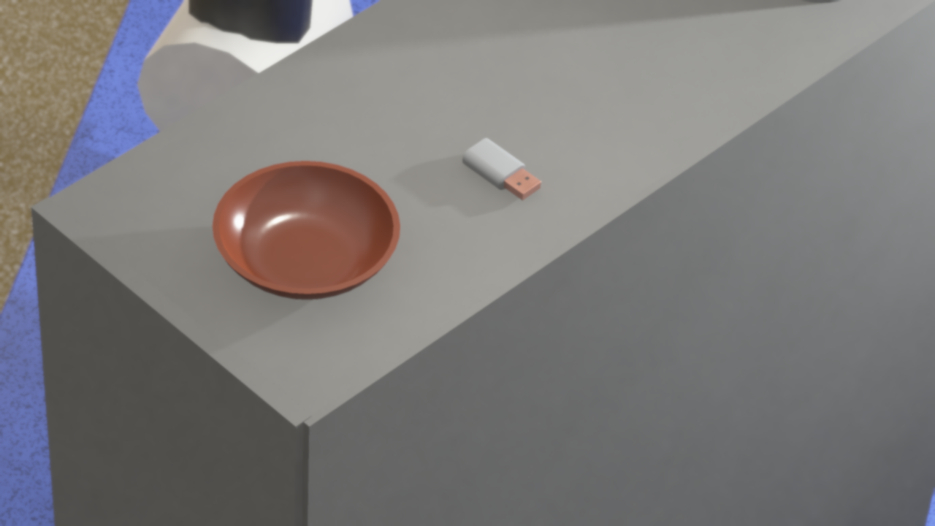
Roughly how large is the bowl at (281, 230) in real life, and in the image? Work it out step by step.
Real size ≈ 8.1 cm
Opposite edges: (212, 230), (399, 230)
Apparent size = 399 − 212 = 187 px
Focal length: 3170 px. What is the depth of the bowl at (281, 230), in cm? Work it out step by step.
Depth = focal length × real size / apparent size = 3170 × 8.1 / 187 = 137.3 cm
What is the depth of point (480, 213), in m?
1.423
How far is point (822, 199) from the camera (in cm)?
157.3
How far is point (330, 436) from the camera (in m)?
1.347
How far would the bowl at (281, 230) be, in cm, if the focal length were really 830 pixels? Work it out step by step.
Depth = focal length × real size / apparent size = 830 × 8.1 / 187 = 36.0 cm
